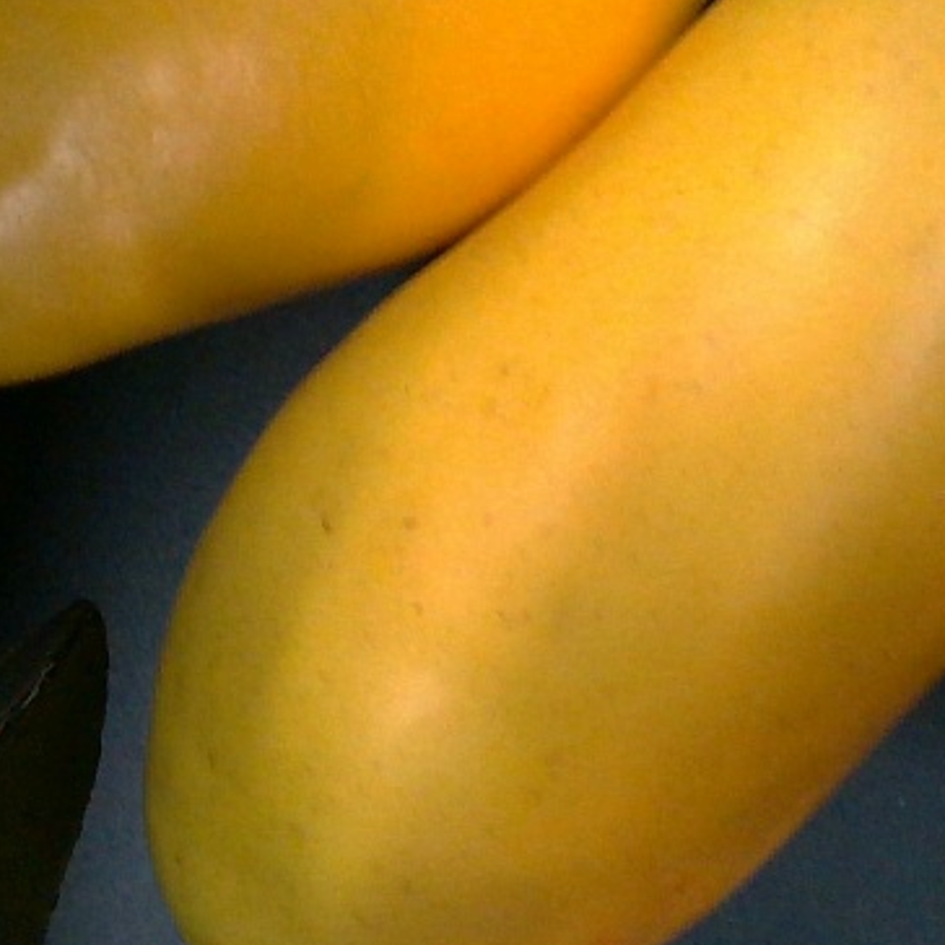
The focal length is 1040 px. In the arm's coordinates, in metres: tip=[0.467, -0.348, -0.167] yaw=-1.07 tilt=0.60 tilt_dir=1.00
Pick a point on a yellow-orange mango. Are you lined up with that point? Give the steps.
Yellow-orange mango: at (681, 481)
Going straight down, the gripper lands at: (525, 647)
Gap right in the picture ≈ 0.017 m
Gap up in the picture ≈ 0.018 m
Picture right, in the arm's axes = (cos(yaw), sin(yaw)) = (cos(-1.07), sin(-1.07)) = (0.480, -0.877)
Picture up, in the arm's axes = (-sin(yaw), cos(yaw)) = (0.877, 0.480)
Move = gap right × picture right + gap up × picture up = 0.017 × (0.480, -0.877) + 0.018 × (0.877, 0.480) = (0.024, -0.006) m
Target = tip + move = (0.467, -0.348) + (0.024, -0.006) = (0.491, -0.354) m
Distance to move = √(0.024² + (-0.006)²) = 0.025 m
Lined up (within 0.02 m)? 0.025 ≥ 0.02, so no
